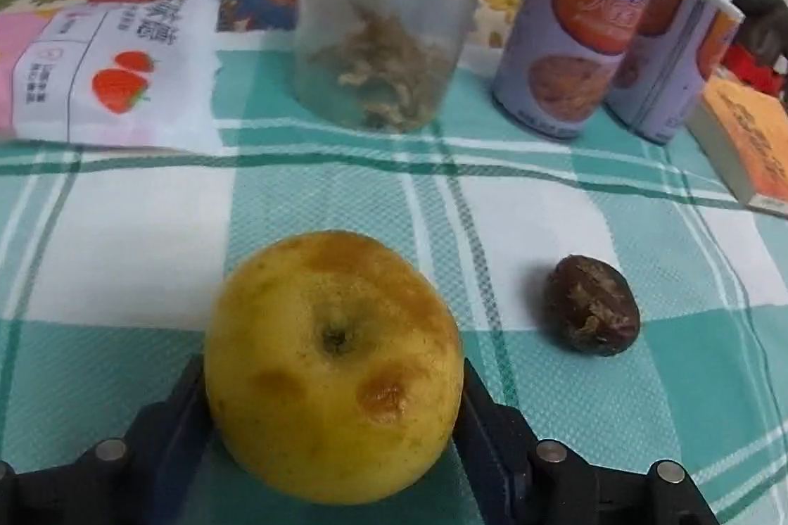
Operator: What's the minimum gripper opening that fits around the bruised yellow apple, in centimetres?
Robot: 5.7
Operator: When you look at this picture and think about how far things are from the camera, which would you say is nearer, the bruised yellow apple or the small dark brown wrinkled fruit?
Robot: bruised yellow apple
